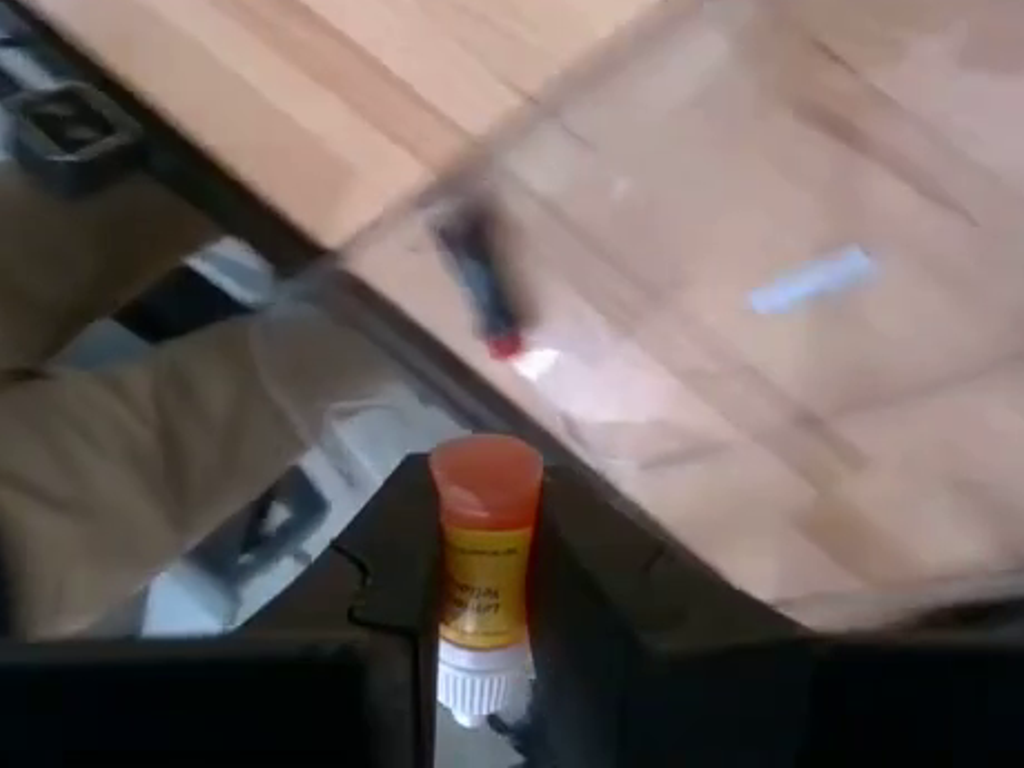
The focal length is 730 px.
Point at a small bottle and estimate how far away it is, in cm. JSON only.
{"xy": [479, 573], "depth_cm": 9.0}
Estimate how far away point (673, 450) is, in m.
0.304
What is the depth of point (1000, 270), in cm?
21.3
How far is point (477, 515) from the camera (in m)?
0.088
